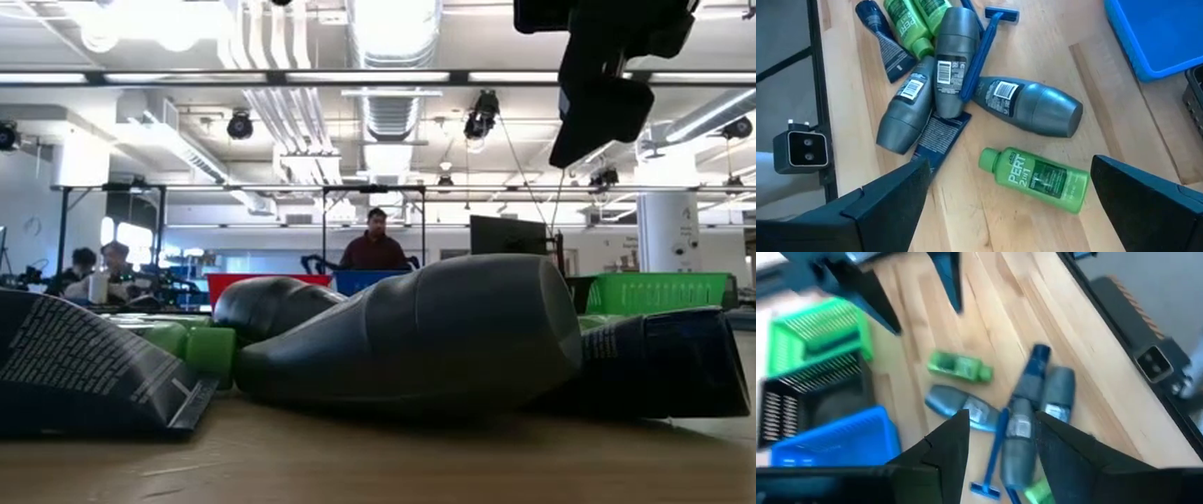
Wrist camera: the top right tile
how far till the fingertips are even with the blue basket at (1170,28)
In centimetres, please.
14.3 cm.
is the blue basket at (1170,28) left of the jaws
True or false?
False.
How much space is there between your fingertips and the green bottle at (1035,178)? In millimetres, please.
107 mm.
